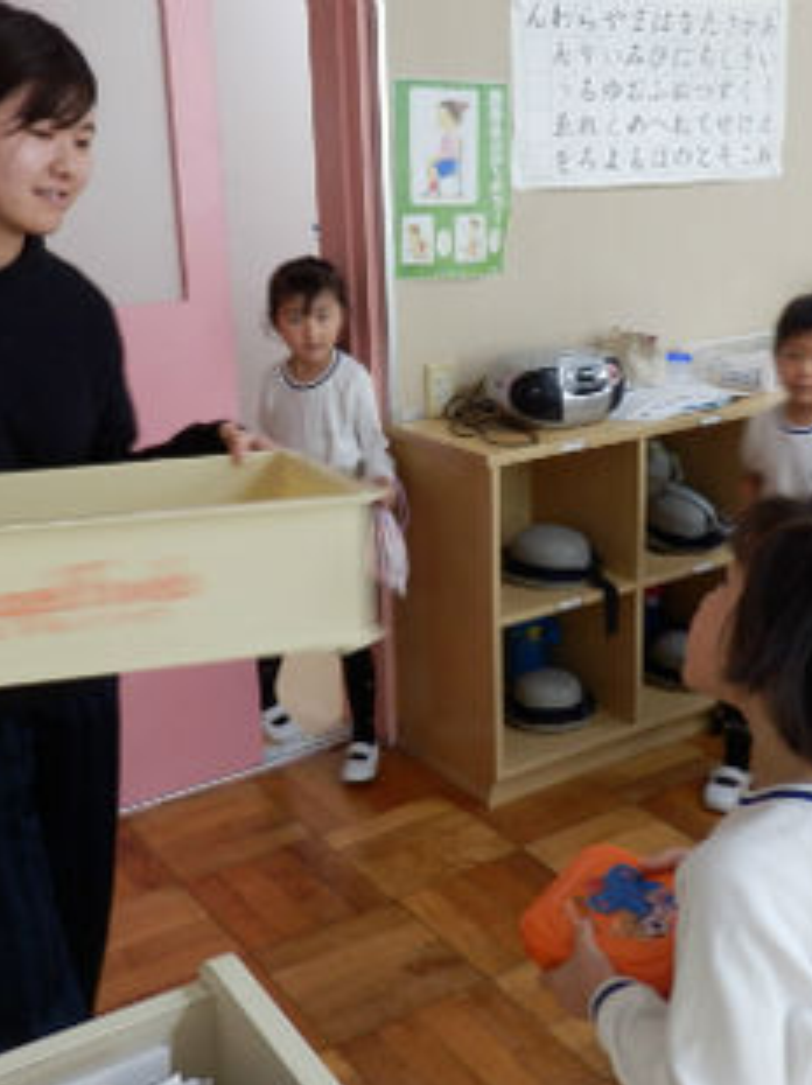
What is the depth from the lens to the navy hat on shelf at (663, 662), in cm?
348.8
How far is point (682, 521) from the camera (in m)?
3.324
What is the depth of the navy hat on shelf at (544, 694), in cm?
323.4
